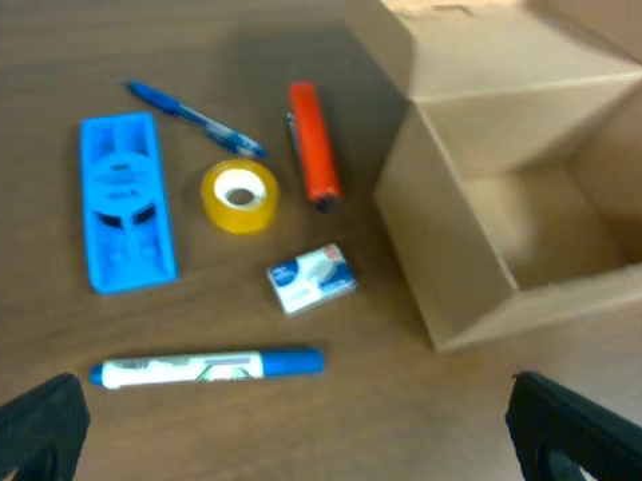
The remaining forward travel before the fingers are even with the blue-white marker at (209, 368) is 12.9 centimeters.
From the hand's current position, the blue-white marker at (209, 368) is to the left.
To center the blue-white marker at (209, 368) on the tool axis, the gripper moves 5.6 centimeters left and 11.0 centimeters down.
